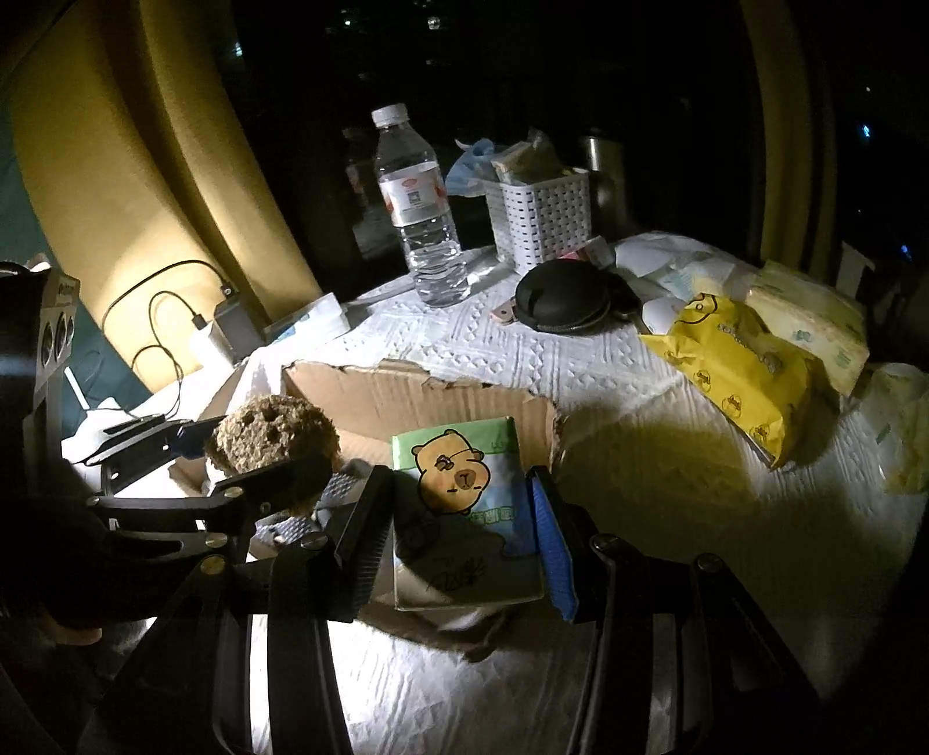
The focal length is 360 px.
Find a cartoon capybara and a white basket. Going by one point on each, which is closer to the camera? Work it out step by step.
Cartoon capybara: pixel (453, 473), depth ≈ 11.4 cm
White basket: pixel (540, 221), depth ≈ 34.4 cm
Compare the depths: 11.4 < 34.4
Answer: cartoon capybara
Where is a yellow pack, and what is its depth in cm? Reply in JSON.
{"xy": [756, 376], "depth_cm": 17.1}
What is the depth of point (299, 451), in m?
0.146
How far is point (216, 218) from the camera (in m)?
0.284
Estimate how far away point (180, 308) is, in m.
0.327
